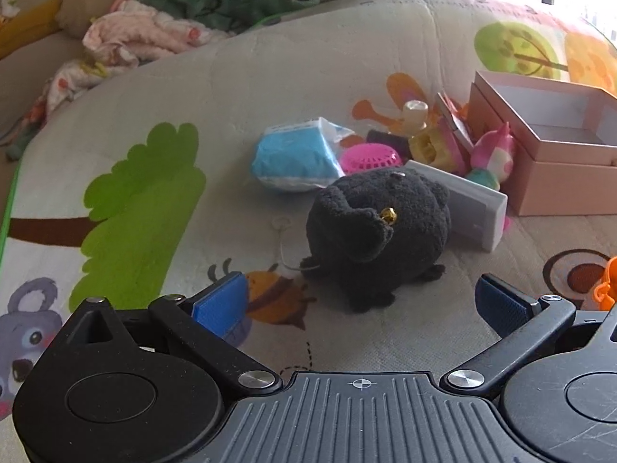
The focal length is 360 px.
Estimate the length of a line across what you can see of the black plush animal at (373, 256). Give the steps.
Physical size ≈ 8.5 cm
Edges: (367, 310), (385, 168)
Size in the image = √((385 - 367)² + (310 - 168)²) = 143 px
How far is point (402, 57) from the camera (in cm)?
44.0
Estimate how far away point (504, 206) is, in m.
0.216
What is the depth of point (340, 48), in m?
0.426
